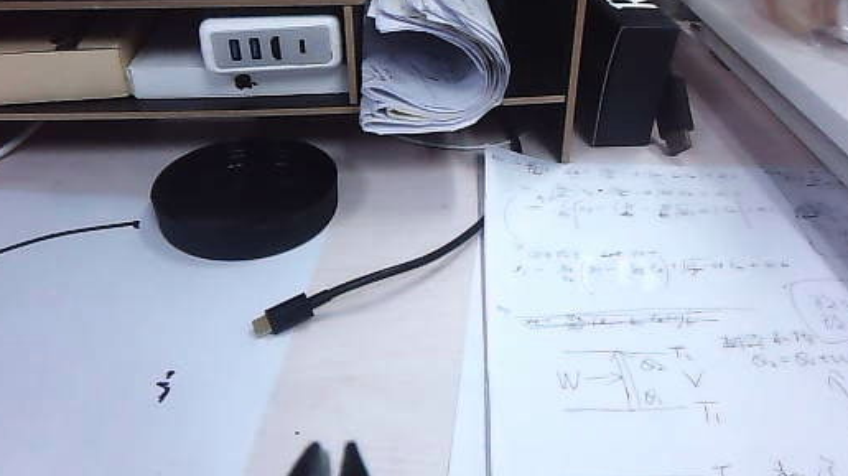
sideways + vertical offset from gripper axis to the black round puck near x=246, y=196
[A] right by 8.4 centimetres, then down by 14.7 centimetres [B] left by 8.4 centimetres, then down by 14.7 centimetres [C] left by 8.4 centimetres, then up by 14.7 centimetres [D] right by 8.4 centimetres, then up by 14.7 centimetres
B
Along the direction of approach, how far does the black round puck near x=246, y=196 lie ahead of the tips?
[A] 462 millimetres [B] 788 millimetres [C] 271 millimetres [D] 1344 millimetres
C
